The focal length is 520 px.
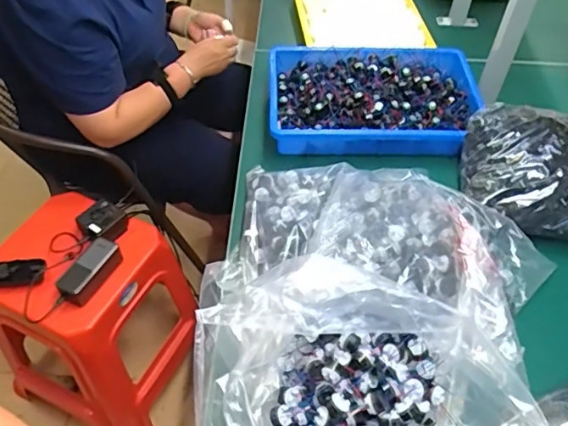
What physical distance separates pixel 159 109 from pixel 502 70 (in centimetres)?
68.8

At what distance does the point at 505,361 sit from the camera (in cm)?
58.6

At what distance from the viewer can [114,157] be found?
3.808ft

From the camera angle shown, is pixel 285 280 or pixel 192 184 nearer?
pixel 285 280

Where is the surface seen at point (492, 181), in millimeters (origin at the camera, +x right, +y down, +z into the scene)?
(309, -47, 776)

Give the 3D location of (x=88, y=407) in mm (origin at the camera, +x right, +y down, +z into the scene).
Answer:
(-451, 449, 1210)

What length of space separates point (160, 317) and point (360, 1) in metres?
1.040

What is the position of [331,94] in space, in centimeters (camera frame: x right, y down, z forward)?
(8.6, -21.5, 95.4)

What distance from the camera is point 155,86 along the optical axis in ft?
3.639

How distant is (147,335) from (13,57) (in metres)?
0.837

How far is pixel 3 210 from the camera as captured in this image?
5.806 feet

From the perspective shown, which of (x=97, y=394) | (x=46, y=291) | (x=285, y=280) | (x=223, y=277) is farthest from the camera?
(x=97, y=394)

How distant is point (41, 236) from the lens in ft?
3.613

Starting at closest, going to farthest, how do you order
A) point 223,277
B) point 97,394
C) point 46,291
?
point 223,277, point 46,291, point 97,394

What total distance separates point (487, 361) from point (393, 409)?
12.4 cm

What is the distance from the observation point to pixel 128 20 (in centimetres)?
112.4

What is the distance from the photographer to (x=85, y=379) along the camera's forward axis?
44.86 inches

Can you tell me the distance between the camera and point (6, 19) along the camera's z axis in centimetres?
105.5

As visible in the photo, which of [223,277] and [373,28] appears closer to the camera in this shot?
[223,277]

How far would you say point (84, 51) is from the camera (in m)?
0.976

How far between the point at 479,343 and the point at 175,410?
972mm

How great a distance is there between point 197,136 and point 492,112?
624 mm

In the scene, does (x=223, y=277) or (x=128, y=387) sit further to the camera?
(x=128, y=387)
